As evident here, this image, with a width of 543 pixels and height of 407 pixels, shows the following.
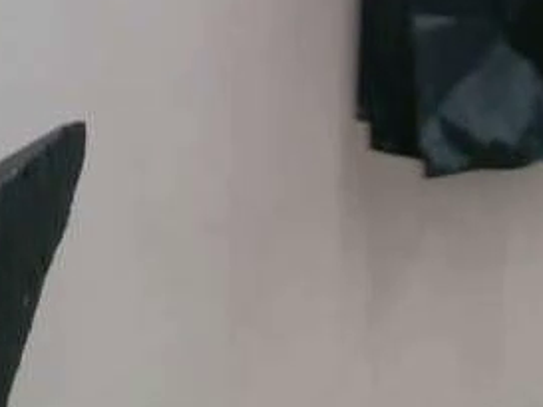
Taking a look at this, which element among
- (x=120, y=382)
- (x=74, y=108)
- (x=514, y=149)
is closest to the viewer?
(x=514, y=149)

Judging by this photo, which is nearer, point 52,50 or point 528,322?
point 52,50

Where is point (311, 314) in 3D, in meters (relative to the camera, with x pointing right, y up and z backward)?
(0.042, -0.083, -0.647)

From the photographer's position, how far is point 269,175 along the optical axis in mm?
587

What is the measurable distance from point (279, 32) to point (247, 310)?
0.21m

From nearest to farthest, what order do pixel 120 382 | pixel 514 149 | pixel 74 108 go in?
pixel 514 149 < pixel 74 108 < pixel 120 382

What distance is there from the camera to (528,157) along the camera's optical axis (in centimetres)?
44.8

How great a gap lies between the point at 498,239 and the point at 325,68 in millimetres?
231

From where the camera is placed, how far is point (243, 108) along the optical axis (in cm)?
56.0

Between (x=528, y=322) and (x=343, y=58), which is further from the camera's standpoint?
(x=528, y=322)

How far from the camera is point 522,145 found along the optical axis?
1.467ft

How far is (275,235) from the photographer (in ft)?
2.00

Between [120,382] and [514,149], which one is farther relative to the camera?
[120,382]

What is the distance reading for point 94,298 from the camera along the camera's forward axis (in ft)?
2.01

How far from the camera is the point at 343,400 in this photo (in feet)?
2.27

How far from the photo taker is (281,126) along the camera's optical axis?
0.57 m

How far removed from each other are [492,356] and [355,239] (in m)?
0.20

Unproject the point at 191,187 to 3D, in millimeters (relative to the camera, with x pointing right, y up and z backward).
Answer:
(-70, 11, -583)

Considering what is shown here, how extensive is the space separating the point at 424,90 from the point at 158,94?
22.9cm

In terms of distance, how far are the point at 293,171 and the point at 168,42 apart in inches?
5.66

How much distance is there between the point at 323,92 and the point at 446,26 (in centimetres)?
14.6

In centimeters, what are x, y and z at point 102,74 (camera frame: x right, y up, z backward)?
(-14.0, 8.1, -53.6)

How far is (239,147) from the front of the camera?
1.882 ft
